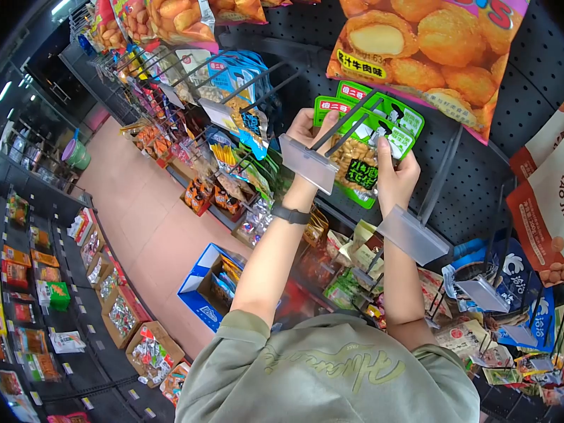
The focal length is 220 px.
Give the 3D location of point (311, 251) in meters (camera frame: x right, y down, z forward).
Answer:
(0.156, 0.210, 1.126)

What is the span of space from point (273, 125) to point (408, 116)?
0.269 m

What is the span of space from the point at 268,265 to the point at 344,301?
0.898m

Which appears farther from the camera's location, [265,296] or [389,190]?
[265,296]

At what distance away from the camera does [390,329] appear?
304 mm

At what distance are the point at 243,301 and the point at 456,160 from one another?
41.6 cm

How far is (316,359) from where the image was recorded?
239mm

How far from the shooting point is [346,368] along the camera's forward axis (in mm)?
220

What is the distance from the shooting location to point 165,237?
4.925 ft

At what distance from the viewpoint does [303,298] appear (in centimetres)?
115.3

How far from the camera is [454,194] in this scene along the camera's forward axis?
324 millimetres

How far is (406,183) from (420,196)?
0.669 feet

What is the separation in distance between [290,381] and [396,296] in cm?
21.3

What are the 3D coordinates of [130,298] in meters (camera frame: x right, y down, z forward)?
(-1.089, 0.602, 1.171)

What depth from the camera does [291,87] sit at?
1.400 ft

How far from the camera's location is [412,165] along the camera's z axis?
247 mm

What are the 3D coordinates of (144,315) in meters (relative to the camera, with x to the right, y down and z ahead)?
(-0.952, 0.698, 1.142)

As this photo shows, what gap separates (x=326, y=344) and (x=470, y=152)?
1.227ft

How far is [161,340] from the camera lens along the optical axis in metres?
1.011

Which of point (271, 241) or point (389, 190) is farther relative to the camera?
point (271, 241)
